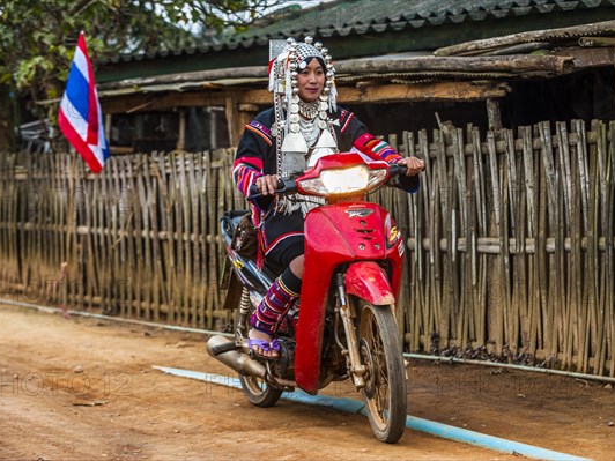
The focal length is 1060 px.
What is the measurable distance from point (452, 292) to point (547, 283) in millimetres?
811

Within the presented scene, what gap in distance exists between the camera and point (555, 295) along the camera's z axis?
22.9 ft

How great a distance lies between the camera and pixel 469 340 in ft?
24.9

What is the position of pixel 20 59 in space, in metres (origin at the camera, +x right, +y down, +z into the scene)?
(-3.65, -2.17, 13.51)

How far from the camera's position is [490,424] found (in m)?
5.69

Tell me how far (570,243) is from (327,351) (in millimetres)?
2149

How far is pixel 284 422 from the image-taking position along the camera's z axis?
592 cm

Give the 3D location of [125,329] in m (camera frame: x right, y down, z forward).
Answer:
(-1.75, 0.96, 10.21)

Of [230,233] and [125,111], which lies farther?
[125,111]

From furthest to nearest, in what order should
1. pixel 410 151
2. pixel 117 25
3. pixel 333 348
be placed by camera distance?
pixel 117 25
pixel 410 151
pixel 333 348

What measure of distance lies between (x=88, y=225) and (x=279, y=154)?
5.90 m

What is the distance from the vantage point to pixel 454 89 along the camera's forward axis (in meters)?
8.12

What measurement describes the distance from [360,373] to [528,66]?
2.95 metres

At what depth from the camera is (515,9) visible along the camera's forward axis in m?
8.71

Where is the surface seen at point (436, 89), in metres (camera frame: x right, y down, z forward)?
(1.01, -1.11, 8.33)

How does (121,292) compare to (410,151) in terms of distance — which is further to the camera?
(121,292)

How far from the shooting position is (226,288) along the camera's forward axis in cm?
688

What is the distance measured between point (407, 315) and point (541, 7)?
2.71 m

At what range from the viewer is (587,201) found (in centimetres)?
674

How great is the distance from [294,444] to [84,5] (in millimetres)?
8668

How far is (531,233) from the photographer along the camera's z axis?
716 cm

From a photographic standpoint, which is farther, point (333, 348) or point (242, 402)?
point (242, 402)

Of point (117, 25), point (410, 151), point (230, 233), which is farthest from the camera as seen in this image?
point (117, 25)
